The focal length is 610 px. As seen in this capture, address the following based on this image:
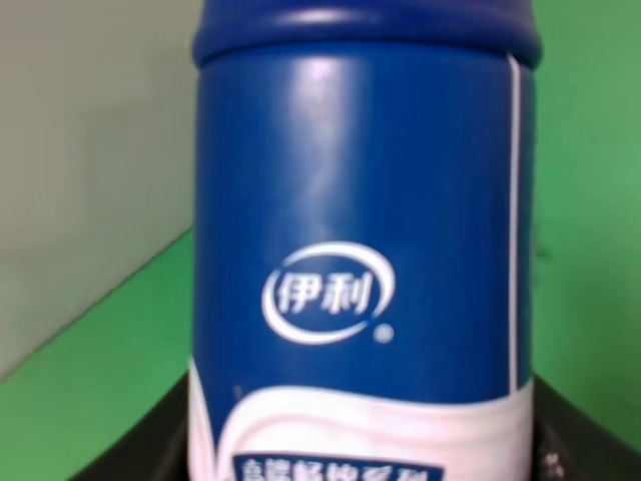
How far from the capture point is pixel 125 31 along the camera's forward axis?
1.184ft

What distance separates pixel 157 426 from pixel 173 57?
1.137 ft

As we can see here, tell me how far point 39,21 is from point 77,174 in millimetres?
100

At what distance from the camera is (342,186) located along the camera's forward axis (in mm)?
73

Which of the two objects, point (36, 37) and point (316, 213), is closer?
point (316, 213)

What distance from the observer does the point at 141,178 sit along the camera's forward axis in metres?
0.427

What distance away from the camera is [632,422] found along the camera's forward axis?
0.302 m

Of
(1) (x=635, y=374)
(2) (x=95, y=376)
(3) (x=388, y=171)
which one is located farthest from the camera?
(2) (x=95, y=376)

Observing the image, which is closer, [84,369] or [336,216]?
[336,216]

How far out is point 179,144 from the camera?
43.4 cm

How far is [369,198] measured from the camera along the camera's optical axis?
0.239ft

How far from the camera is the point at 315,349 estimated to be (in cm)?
7.3

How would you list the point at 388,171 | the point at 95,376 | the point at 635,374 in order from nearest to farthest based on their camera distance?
the point at 388,171 < the point at 635,374 < the point at 95,376

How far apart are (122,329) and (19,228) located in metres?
0.092

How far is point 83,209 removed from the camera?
40.9 centimetres

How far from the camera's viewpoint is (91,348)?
41.3 cm

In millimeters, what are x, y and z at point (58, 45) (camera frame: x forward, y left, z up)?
(338, 142, 105)

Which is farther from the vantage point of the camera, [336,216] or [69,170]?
[69,170]

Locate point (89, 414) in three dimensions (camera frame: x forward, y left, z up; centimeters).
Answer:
(37.8, 14.0, -10.9)

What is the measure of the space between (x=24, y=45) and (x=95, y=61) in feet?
0.137

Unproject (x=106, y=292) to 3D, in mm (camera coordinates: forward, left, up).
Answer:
(445, 153, -40)

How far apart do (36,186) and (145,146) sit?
74 mm
